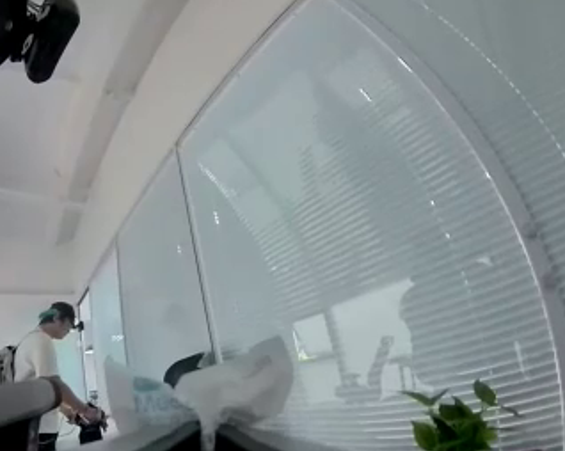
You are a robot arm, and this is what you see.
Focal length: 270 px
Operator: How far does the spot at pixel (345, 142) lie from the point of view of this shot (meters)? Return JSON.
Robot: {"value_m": 0.864}
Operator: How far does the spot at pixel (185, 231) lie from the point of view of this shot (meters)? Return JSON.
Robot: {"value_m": 1.333}
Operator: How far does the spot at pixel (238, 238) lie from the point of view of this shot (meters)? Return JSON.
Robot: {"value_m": 1.081}
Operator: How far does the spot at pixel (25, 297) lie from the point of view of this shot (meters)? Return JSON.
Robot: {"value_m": 2.455}
